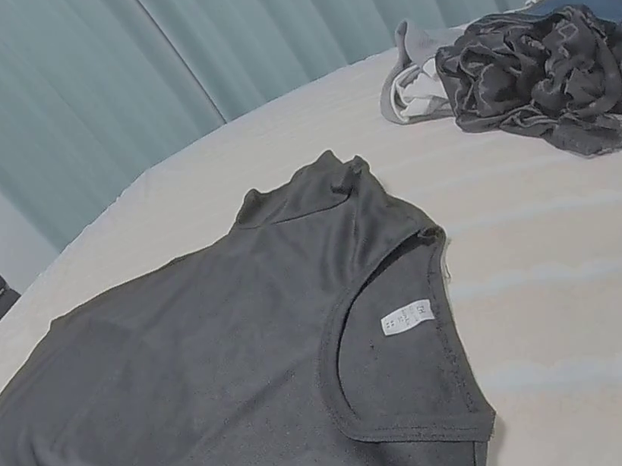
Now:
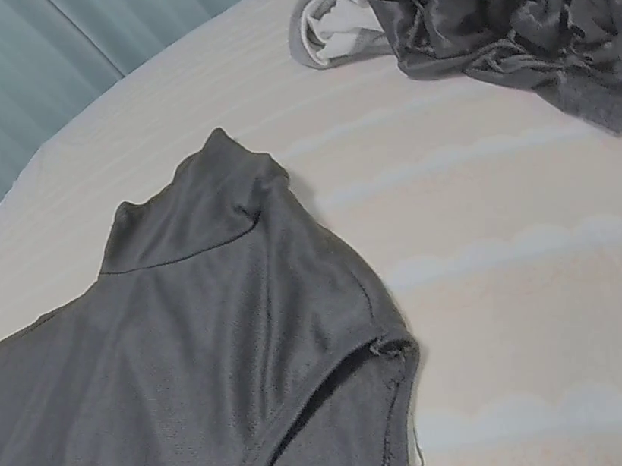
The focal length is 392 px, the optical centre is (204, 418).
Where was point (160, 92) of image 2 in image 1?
[267, 132]
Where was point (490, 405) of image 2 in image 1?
[488, 261]
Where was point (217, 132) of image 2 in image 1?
[327, 152]
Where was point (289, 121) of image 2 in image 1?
[375, 149]
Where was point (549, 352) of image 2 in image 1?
[522, 238]
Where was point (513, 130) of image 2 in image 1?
[518, 150]
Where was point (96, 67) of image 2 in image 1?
[202, 110]
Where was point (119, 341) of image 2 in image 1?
[246, 262]
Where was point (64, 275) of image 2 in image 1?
[187, 243]
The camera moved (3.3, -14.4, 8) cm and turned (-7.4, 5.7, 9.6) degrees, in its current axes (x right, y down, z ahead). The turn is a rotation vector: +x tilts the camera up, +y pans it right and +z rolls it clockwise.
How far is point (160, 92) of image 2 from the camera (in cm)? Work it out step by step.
Same point in image 1: (267, 132)
Lens distortion: too large to triangulate
Estimated depth ≈ 59.0 cm
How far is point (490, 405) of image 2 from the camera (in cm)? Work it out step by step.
Same point in image 1: (488, 261)
Lens distortion: too large to triangulate
Estimated depth ≈ 11.9 cm
